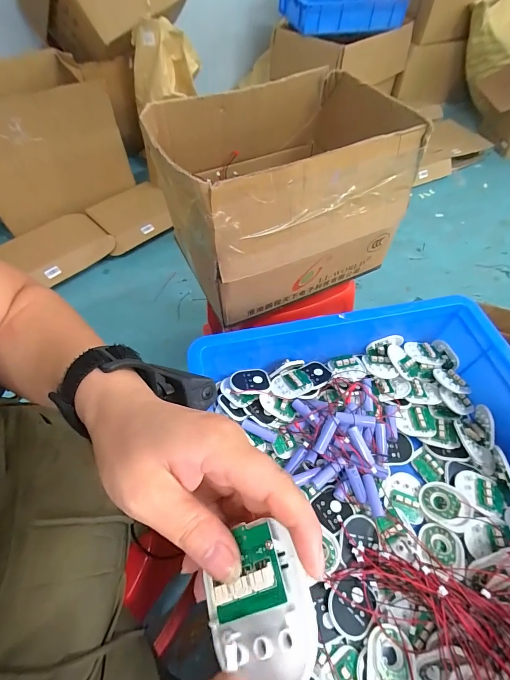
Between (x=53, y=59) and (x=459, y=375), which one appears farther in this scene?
(x=53, y=59)

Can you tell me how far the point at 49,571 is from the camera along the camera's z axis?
0.842 ft

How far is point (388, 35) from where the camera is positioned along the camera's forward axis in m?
1.482

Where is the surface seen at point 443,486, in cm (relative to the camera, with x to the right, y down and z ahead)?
(24.1, 18.8, 41.9)

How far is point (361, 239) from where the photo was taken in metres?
0.530

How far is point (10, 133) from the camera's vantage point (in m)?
1.192

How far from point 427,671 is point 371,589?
0.079 m

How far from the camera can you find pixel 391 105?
20.25 inches

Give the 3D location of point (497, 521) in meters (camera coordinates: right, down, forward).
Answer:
(0.292, 0.219, 0.396)

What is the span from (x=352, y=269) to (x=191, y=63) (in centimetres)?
135.9

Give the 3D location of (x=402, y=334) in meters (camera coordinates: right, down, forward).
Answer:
(0.231, -0.009, 0.513)

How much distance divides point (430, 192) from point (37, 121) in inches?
70.56

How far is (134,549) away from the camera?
45.6 cm

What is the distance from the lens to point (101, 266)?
139.3 centimetres

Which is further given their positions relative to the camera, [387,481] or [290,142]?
[290,142]

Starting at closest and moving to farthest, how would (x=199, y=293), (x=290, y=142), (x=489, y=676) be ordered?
(x=489, y=676) → (x=290, y=142) → (x=199, y=293)

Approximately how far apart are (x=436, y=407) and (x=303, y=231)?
32.2 cm

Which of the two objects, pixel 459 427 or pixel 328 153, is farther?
pixel 459 427

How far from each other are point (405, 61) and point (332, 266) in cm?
183.5

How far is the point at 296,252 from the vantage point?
48.5 cm

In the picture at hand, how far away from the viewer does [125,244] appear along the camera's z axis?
4.967 feet

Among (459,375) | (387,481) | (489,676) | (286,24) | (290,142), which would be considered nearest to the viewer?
(489,676)

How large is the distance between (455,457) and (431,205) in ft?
4.896
